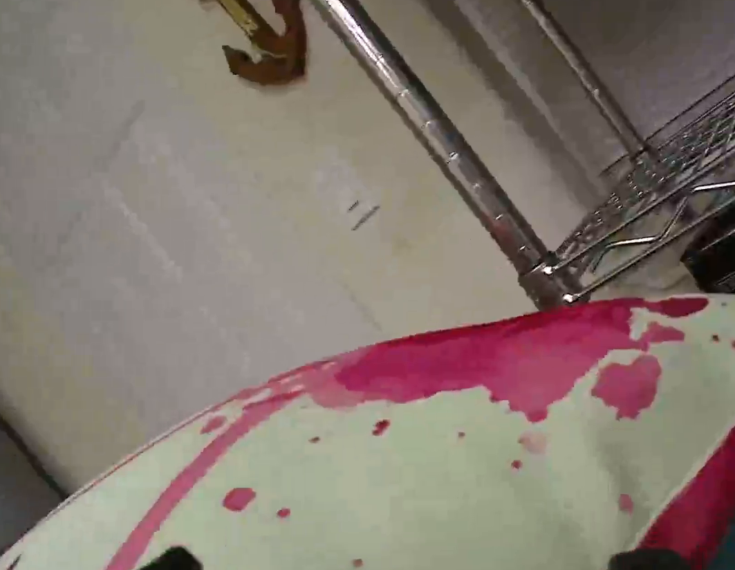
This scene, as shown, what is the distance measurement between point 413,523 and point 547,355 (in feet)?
0.217

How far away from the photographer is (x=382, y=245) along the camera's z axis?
111.7 centimetres

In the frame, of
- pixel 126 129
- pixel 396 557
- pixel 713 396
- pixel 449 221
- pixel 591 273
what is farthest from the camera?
pixel 126 129

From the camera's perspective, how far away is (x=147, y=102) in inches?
50.36

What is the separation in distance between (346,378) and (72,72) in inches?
52.81

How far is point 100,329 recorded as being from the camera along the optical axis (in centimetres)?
161.3

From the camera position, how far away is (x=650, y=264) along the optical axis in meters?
0.445

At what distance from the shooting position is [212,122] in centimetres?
120.7

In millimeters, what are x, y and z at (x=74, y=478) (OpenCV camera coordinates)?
(-869, 545, 1911)

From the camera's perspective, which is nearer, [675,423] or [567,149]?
[675,423]

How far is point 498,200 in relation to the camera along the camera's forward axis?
0.452m

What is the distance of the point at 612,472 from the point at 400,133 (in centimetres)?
90.9

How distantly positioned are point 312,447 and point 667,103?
90.2 cm

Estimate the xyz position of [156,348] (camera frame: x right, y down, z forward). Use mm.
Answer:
(-482, 134, 1538)

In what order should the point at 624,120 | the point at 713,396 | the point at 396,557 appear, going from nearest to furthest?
the point at 396,557 → the point at 713,396 → the point at 624,120

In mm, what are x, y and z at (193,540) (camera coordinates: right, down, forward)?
(-46, 64, 166)

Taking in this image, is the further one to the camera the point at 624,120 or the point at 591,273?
the point at 624,120

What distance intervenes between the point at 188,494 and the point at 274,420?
3.6 cm

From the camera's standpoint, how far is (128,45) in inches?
49.23

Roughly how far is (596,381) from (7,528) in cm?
188.7

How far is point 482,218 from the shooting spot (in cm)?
45.7

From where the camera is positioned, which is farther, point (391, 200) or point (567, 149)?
point (391, 200)

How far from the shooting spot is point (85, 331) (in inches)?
64.68
